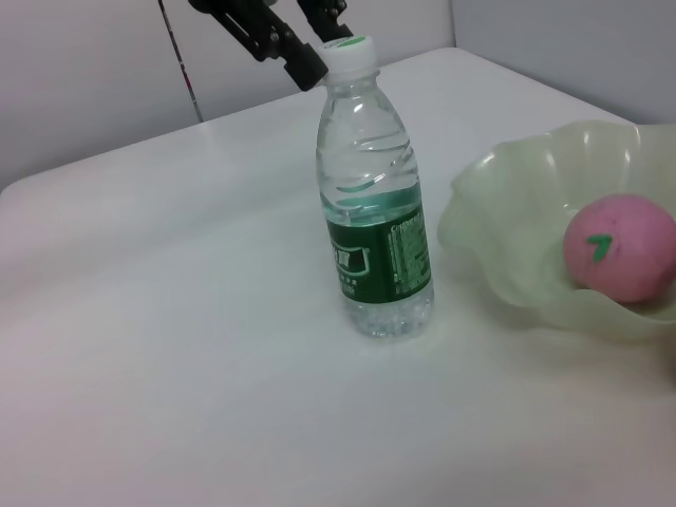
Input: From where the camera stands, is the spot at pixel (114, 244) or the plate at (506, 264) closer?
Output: plate at (506, 264)
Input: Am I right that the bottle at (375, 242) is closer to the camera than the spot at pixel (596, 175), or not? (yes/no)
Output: Yes
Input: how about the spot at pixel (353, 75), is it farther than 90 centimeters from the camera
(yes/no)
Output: No
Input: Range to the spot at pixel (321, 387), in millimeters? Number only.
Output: 386
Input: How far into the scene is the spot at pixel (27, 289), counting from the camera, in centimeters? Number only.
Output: 54.5
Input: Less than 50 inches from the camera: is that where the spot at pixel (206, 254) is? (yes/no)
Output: Yes
